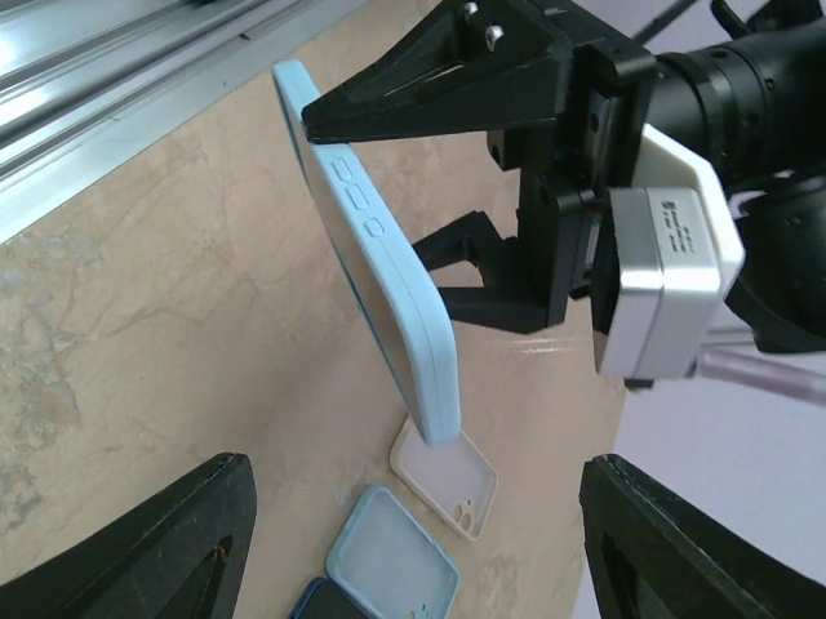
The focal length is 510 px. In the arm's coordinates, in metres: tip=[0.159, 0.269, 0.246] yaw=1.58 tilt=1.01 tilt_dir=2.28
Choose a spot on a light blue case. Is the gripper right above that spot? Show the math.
Light blue case: at (396, 295)
Spot straight below the gripper: (48, 409)
Offset right in the image ≈ 0.015 m
Offset up in the image ≈ 0.040 m
Image right, in the arm's axes = (cos(yaw), sin(yaw)) = (cos(1.58), sin(1.58)) = (-0.009, 1.000)
Image up, in the arm's axes = (-sin(yaw), cos(yaw)) = (-1.000, -0.009)
Move = offset right * image right + offset up * image up = 0.015 * (-0.009, 1.000) + 0.040 * (-1.000, -0.009) = (-0.040, 0.015) m
Goal = tip + move = (0.159, 0.269) + (-0.040, 0.015) = (0.119, 0.284) m
Distance to move = sqrt((-0.040)^2 + 0.015^2) = 0.043 m
Lined up (within 0.02 m)? 0.043 >= 0.02, so no
